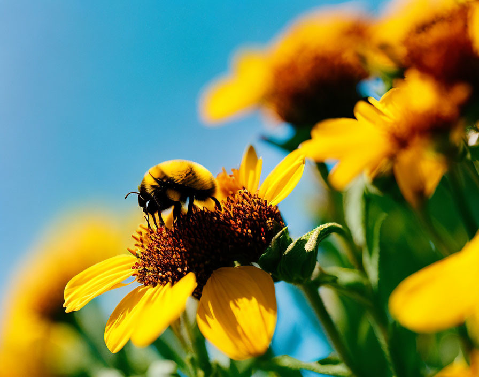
Tell me how far it is between the yellow petal at [239, 311] and the bumblebee at [174, 187]. Give it in millimeters. Reply in plain English. -> Around 39 millimetres, point to point.
Which has the lower depth value, the bumblebee or the yellow petal at [239, 311]? Reply in plain English. -> Looks like the yellow petal.
Give the true size of the flower center disc at [207, 240] along its longest axis. Give it in millimeters. Reply in plain English. -> Maybe 29 millimetres.
Looking at the yellow petal at [239, 311], how wide is it, in millimeters? Reply in plain English. -> 16 millimetres wide.
Not the length, the width: how wide is the bumblebee, in millimeters? Reply in plain English. -> It measures about 12 millimetres.
